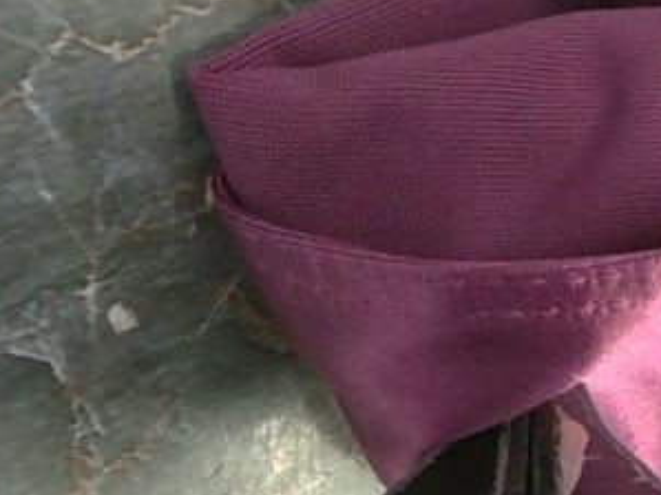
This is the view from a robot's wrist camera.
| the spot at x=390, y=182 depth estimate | 10.3 cm |
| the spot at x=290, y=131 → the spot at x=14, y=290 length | 3.0 cm |
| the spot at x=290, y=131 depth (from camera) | 10.0 cm |
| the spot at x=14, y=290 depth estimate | 9.7 cm |
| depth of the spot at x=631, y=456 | 9.5 cm |
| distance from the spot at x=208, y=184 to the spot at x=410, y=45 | 2.6 cm |
